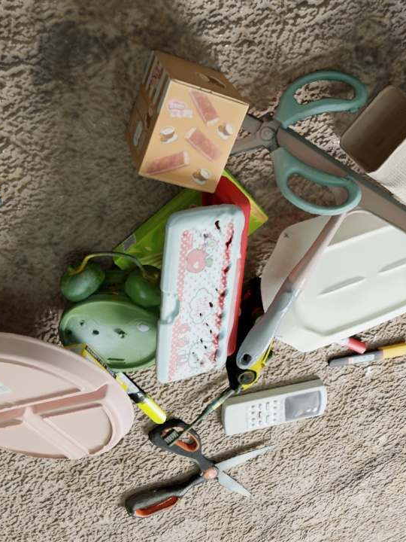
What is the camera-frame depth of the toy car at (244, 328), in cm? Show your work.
Edges: (259, 277), (234, 389)
Real size across the view ~ 14.0 cm
Size in the image = sqrt((259 - 234)**2 + (389 - 277)**2) = 115 px
Focal length ~ 690 px
Depth = focal length * real size / size in the image = 690 * 14.0 / 115 = 84.0 cm
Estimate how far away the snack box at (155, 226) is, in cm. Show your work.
Edges: (113, 261), (250, 195)
Real size across the view ~ 16.8 cm
Size in the image = sqrt((250 - 113)**2 + (261 - 195)**2) = 152 px
Depth = focal length * real size / size in the image = 690 * 16.8 / 152 = 76.3 cm
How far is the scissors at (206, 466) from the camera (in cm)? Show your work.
Edges: (126, 507), (270, 447)
Real size across the view ~ 22.2 cm
Size in the image = sqrt((270 - 126)**2 + (507 - 447)**2) = 156 px
Depth = focal length * real size / size in the image = 690 * 22.2 / 156 = 98.2 cm
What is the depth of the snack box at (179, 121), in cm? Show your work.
Edges: (204, 66), (166, 182)
Real size across the view ~ 11.6 cm
Size in the image = sqrt((204 - 166)**2 + (182 - 66)**2) = 122 px
Depth = focal length * real size / size in the image = 690 * 11.6 / 122 = 65.6 cm
